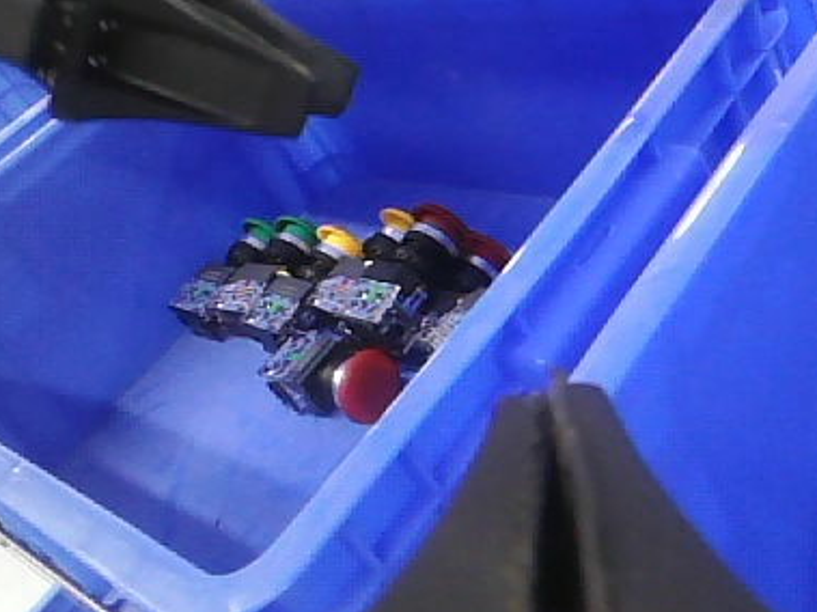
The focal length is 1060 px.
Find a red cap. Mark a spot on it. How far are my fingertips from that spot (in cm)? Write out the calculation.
Where the fingertips would meet: at (559, 471), depth: about 11.7 cm
Red cap: at (369, 382), depth: about 54.9 cm
Ahead = object depth - fingertip depth = 54.9 - 11.7 = 43.2 cm
Right of the fingertips: about -8.7 cm
Down from the fingertips: about 7.3 cm
Total distance = sqrt(ahead^2 + right^2 + down^2) = sqrt(43.2^2 + (-8.7)^2 + 7.3^2) = 44.7 cm
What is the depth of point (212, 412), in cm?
62.2
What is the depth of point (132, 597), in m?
0.285
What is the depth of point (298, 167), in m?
0.754
